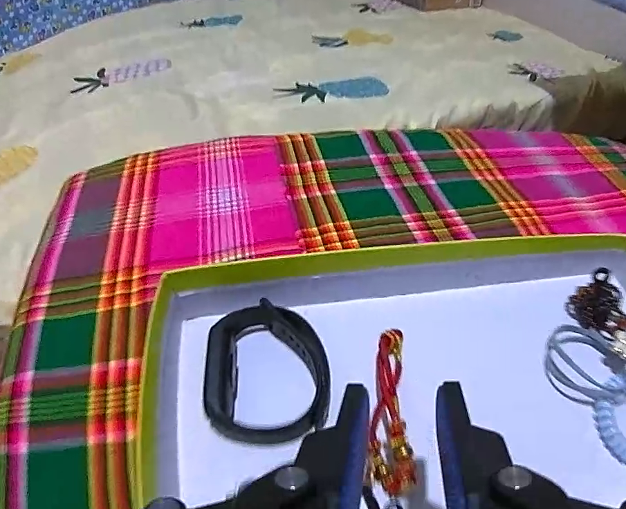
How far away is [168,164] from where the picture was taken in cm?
31.6

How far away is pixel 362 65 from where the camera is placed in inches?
27.60

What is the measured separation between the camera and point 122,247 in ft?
0.823

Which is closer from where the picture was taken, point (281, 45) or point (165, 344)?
point (165, 344)

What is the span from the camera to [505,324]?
0.681ft

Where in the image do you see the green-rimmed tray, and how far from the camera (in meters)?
(406, 254), 0.208 meters

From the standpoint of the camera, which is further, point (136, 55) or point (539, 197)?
point (136, 55)

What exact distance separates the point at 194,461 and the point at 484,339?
15.1 centimetres

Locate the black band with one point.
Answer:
[263, 385]

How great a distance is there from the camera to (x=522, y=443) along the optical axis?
0.519ft

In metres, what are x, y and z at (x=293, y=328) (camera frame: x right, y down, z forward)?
(-0.009, 0.033, 0.188)

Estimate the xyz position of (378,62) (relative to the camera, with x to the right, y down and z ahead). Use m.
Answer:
(0.106, -0.352, 0.717)

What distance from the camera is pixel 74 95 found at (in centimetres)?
63.9

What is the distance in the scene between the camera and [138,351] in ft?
0.651

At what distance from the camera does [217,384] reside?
168 millimetres

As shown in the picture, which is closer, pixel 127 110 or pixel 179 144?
pixel 179 144

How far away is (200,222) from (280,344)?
0.358ft

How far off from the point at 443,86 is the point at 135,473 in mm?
681

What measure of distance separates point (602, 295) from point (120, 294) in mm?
270

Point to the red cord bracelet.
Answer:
[391, 420]
